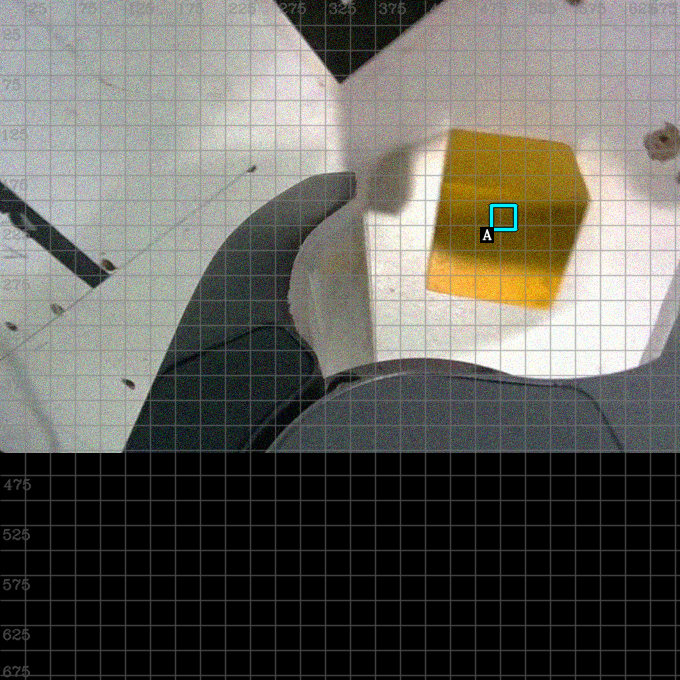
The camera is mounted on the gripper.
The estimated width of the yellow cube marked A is 4 cm.
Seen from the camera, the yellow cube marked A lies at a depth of 13 cm.
